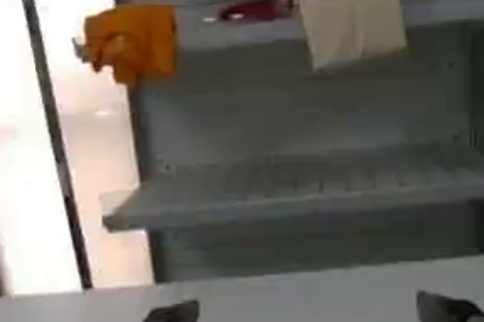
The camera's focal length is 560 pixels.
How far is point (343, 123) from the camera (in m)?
1.51
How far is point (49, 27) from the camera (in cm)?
168.7
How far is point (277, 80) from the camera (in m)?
1.49
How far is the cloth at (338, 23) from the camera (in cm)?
108.6
